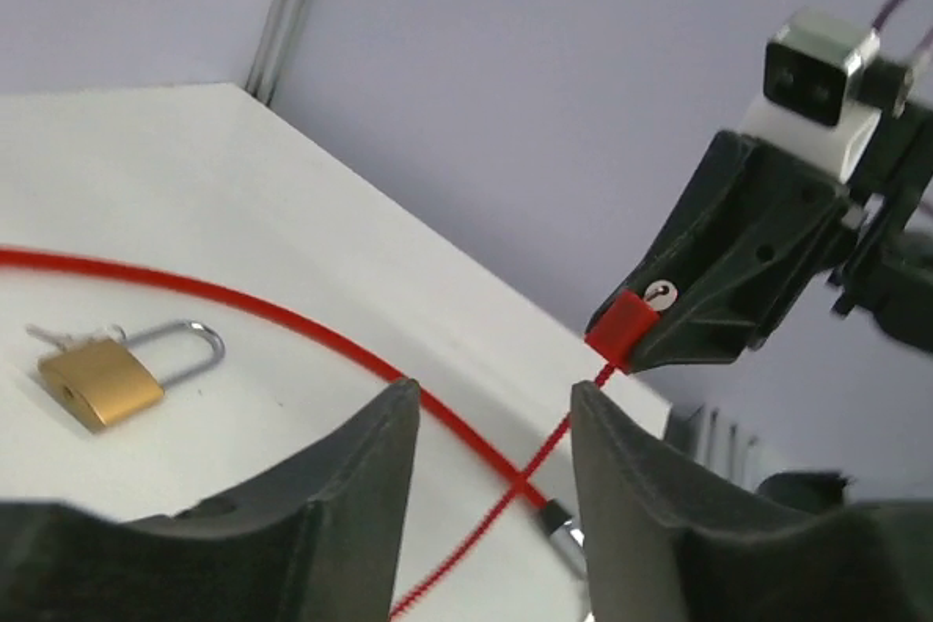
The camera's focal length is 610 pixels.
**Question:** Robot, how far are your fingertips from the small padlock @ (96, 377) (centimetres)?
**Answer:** 33.7

